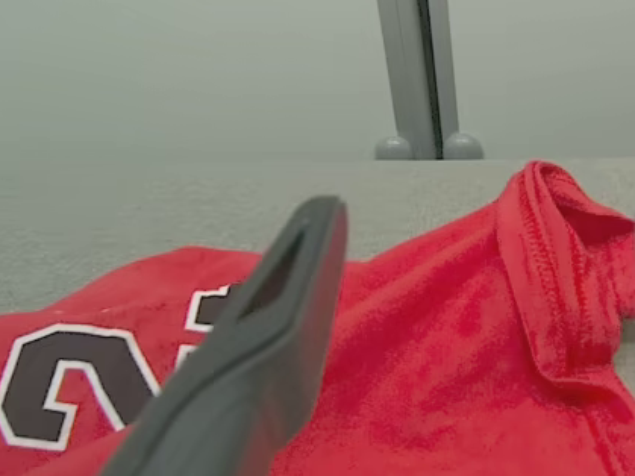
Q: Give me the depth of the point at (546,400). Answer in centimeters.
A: 24.7 cm
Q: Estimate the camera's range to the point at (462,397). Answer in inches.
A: 9.9 in
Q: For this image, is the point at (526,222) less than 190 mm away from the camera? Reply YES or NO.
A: NO
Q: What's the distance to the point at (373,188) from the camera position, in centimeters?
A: 43.1 cm
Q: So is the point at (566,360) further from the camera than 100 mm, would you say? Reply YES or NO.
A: YES
